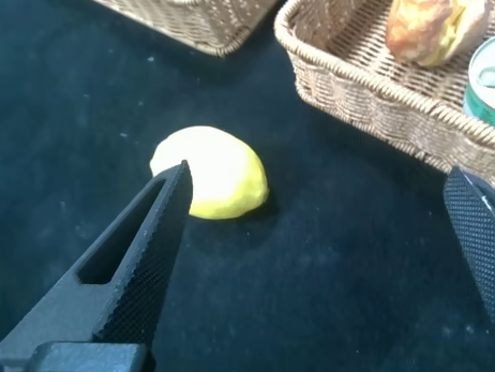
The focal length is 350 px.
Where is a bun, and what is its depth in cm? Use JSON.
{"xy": [436, 24], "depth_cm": 22.1}
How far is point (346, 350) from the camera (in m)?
0.22
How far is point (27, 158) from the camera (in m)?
0.36
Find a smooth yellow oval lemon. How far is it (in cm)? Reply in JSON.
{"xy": [226, 167], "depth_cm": 23.5}
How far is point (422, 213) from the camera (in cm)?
24.1
